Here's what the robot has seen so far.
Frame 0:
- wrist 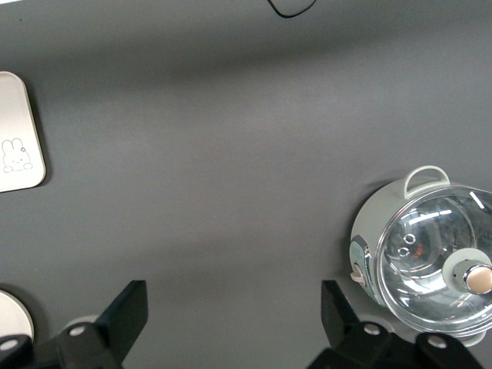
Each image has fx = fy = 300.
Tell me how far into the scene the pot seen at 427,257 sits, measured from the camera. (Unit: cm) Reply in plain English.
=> The pot seen at 427,257 is at a depth of 53.0 cm.
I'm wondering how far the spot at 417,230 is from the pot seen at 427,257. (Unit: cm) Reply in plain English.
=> distance from the pot seen at 427,257 to the spot at 417,230 is roughly 6.7 cm
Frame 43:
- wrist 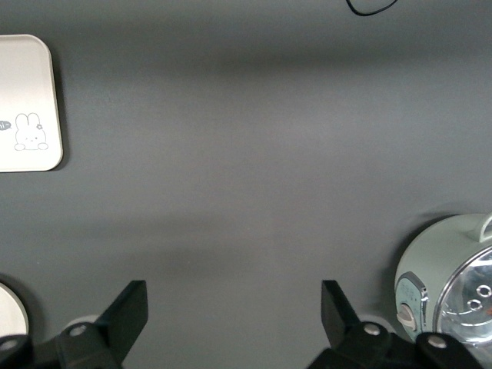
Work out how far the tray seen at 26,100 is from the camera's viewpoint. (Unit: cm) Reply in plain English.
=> The z-distance from the camera to the tray seen at 26,100 is 50.5 cm.
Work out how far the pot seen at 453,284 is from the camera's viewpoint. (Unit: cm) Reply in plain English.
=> The pot seen at 453,284 is at a depth of 38.9 cm.
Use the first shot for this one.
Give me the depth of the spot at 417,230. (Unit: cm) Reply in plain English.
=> The distance between the lens and the spot at 417,230 is 50.6 cm.
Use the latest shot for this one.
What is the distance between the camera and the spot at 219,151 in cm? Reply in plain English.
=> The spot at 219,151 appears at a camera distance of 51.0 cm.
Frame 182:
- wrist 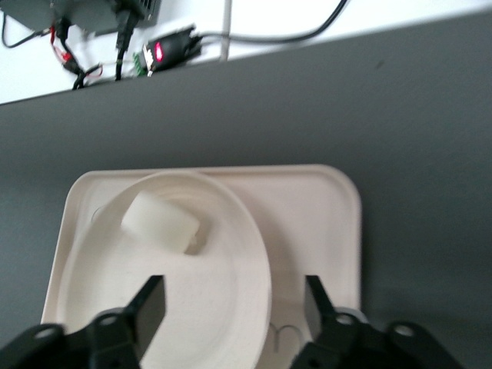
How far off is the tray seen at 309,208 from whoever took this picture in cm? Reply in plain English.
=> Seen from the camera, the tray seen at 309,208 lies at a depth of 24.2 cm.
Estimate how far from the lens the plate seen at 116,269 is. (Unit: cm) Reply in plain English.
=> The photo places the plate seen at 116,269 at a depth of 29.9 cm.
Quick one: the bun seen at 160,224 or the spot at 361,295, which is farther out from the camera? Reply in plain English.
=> Of the spot at 361,295 and the bun seen at 160,224, the one with the larger depth is the bun seen at 160,224.
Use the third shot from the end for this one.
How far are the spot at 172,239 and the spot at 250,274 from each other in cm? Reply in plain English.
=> The segment joining the spot at 172,239 and the spot at 250,274 has a length of 17.4 cm.
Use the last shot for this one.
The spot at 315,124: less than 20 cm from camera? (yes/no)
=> No
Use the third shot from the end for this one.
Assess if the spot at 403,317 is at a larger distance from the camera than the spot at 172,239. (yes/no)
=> No
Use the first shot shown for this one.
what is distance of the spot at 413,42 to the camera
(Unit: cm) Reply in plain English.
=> The distance between the lens and the spot at 413,42 is 54.3 cm.
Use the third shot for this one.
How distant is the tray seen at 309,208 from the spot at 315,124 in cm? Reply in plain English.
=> The real-world distance between the spot at 315,124 and the tray seen at 309,208 is approximately 7.5 cm.
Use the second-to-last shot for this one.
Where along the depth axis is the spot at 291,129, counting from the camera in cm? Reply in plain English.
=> From where the picture was taken, the spot at 291,129 is about 50.2 cm away.
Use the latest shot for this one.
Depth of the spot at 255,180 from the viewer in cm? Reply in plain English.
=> The camera sees the spot at 255,180 at a depth of 26.5 cm.
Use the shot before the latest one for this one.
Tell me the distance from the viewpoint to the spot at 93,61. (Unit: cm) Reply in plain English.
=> The camera sees the spot at 93,61 at a depth of 49.5 cm.
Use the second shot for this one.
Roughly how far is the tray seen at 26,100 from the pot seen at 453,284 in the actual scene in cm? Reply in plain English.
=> Measured in 3D, the distance from the tray seen at 26,100 to the pot seen at 453,284 is 71.7 cm.
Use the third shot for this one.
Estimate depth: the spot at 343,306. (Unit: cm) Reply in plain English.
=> The distance between the lens and the spot at 343,306 is 21.6 cm.
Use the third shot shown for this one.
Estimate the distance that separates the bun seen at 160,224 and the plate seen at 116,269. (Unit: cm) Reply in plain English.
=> The direct distance between the bun seen at 160,224 and the plate seen at 116,269 works out to 7.3 cm.
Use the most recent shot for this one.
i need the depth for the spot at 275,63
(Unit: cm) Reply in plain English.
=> As far as I can tell, the spot at 275,63 is 28.8 cm from the camera.
